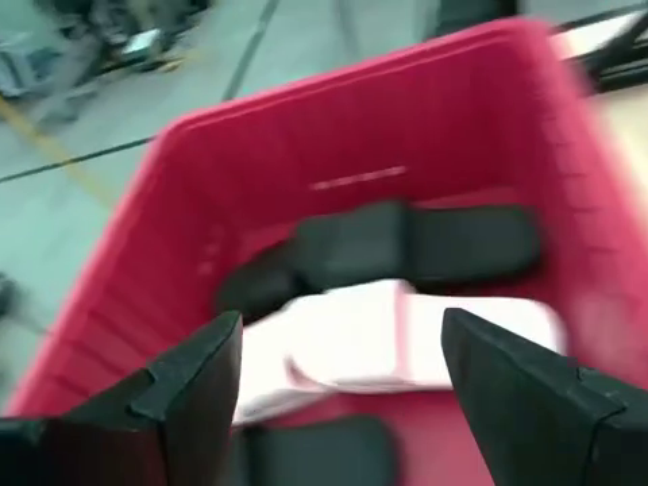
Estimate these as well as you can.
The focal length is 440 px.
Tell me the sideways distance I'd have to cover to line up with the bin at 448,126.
15.2 centimetres right

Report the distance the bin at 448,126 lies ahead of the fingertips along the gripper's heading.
approximately 40.2 centimetres

